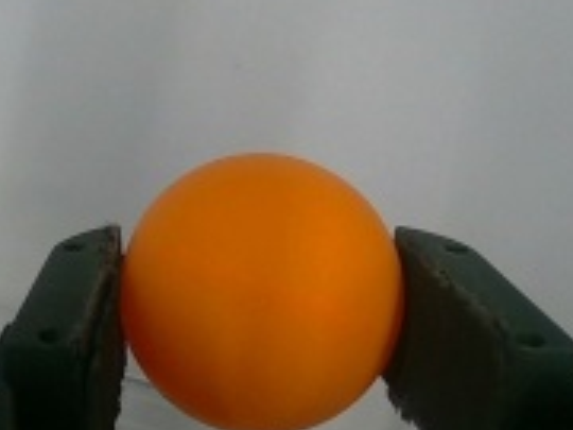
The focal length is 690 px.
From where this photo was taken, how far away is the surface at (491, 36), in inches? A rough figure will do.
About 10 inches

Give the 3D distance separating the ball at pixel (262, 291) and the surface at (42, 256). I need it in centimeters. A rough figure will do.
About 20 centimeters

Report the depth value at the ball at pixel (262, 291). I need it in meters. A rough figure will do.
About 0.07 meters

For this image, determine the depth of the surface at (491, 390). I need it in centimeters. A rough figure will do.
About 7 centimeters

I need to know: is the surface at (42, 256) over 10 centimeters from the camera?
Yes

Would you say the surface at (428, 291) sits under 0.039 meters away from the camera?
No

